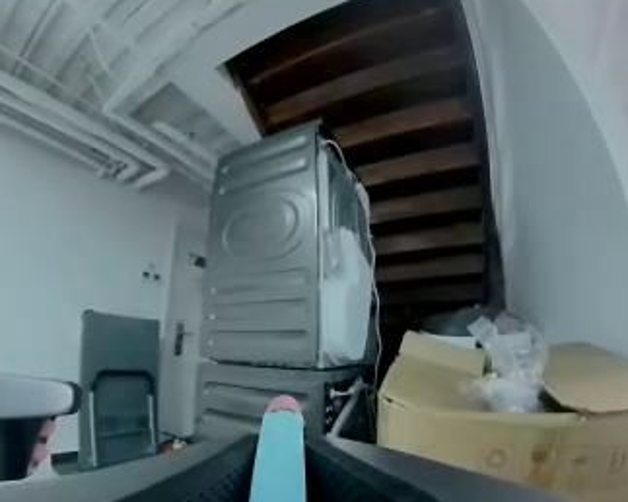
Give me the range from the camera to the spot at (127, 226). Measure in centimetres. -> 221.3 cm
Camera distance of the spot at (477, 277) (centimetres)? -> 214.5 cm
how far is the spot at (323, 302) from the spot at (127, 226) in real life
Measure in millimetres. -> 2130 mm
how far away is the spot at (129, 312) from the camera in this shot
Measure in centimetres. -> 207.5 cm
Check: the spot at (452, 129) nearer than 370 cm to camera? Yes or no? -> yes
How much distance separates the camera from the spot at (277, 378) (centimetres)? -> 81.7 cm
